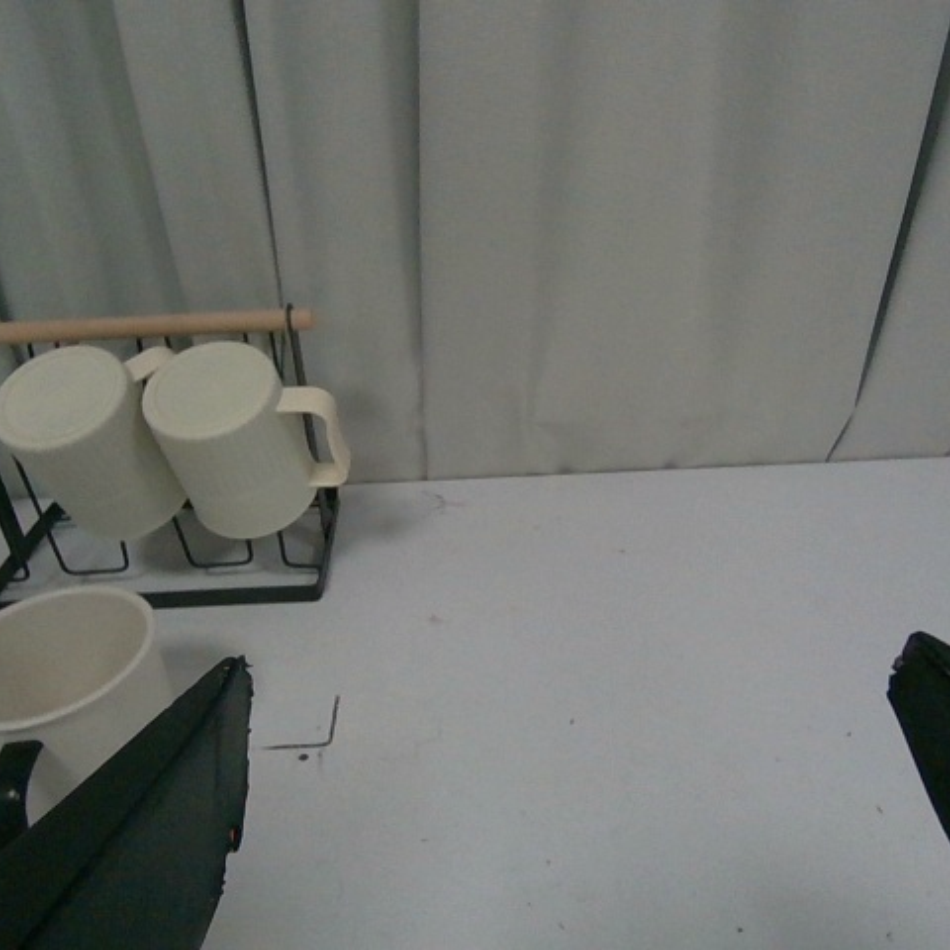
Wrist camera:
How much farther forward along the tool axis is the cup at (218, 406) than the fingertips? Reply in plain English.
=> Projected onto the approach axis, the distance from the fingertips to the cup at (218, 406) comes to 31.5 centimeters.
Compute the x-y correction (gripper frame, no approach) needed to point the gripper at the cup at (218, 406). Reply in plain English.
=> The sideways and vertical offset from the gripper's axis to the cup at (218, 406) is 14.9 centimeters left and 10.8 centimeters down.
